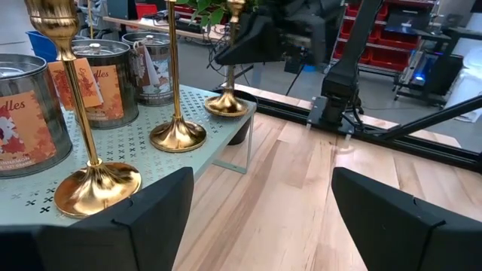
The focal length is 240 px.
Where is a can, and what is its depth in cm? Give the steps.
Pixel: (35, 144)
Edges: (36, 56), (36, 172)
Size in the image = 172 - 56 = 116 px
True size ~ 10.8 cm
Depth = focal length * true size / size in the image = 240 * 10.8 / 116 = 22.3 cm
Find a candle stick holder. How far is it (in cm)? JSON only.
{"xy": [104, 183], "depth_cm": 20.1}
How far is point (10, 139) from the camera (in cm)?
20.0
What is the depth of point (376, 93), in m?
3.734
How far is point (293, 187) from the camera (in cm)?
46.7
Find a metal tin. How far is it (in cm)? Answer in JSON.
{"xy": [154, 95], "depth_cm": 35.6}
